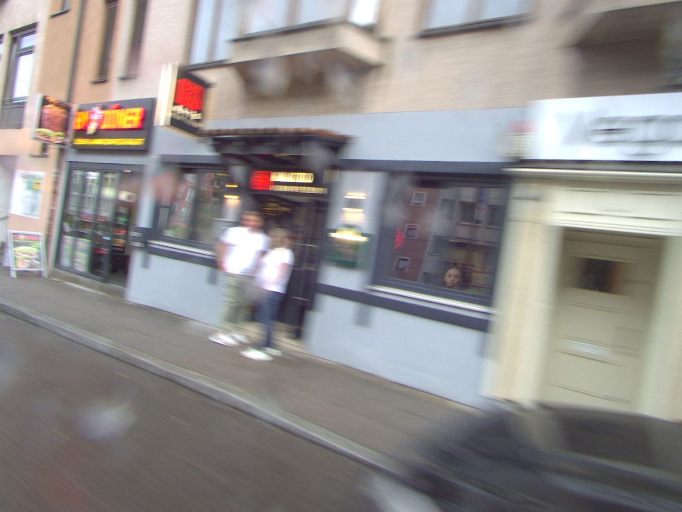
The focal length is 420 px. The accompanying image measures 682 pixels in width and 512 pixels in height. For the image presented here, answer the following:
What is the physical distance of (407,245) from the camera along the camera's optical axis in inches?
454

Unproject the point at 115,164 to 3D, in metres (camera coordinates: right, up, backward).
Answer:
(-4.81, 1.87, -9.25)

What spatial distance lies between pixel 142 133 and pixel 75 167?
2918 millimetres

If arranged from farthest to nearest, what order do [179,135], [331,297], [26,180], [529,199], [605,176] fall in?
1. [26,180]
2. [179,135]
3. [331,297]
4. [529,199]
5. [605,176]

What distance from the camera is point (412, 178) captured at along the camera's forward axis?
542 cm

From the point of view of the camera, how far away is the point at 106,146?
368 inches

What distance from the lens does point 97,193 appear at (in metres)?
9.53

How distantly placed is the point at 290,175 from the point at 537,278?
3.95 m

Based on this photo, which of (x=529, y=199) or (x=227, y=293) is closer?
(x=529, y=199)

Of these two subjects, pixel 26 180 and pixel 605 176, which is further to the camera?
pixel 26 180

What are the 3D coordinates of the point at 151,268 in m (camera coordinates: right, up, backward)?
(-3.62, -0.23, -8.21)

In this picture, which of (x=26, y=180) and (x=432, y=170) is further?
(x=26, y=180)

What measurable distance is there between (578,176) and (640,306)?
1.74 metres

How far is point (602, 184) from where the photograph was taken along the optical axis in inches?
166

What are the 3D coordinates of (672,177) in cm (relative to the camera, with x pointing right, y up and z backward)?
(306, 69, -377)

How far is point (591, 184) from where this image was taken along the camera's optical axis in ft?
14.0

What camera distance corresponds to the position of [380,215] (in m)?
5.54

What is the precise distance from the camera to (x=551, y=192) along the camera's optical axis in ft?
14.6

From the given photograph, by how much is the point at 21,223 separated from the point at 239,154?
872 centimetres

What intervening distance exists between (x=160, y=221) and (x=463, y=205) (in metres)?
5.96

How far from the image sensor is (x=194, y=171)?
8.85 metres

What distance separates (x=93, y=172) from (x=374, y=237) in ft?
24.9

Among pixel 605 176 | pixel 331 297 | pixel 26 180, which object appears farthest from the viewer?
pixel 26 180
